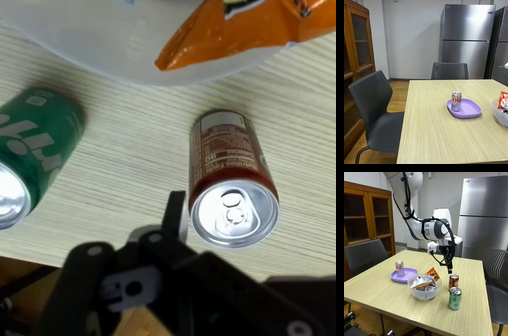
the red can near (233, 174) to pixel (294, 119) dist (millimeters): 118
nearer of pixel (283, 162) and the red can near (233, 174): red can near (233, 174)
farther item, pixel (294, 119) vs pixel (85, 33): pixel (294, 119)
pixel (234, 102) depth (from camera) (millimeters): 273
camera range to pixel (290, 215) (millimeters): 332
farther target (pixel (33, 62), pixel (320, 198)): pixel (320, 198)
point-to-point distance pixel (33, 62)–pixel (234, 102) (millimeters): 156
